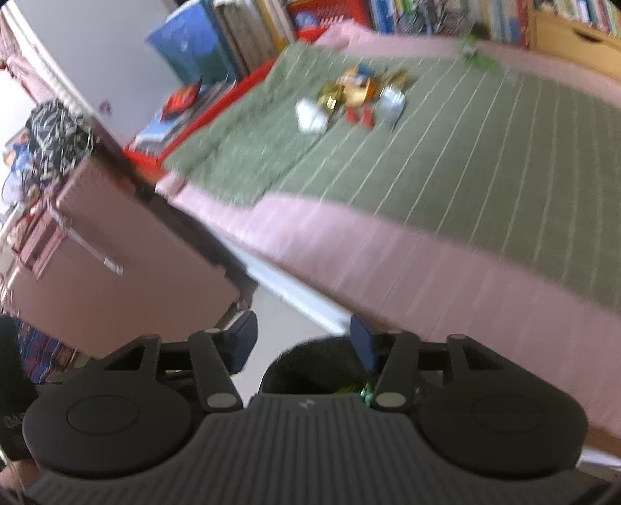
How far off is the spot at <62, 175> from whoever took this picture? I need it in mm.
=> 543
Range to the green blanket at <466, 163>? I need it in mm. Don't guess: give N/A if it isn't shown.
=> 252
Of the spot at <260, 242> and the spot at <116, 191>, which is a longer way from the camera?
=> spot at <116, 191>
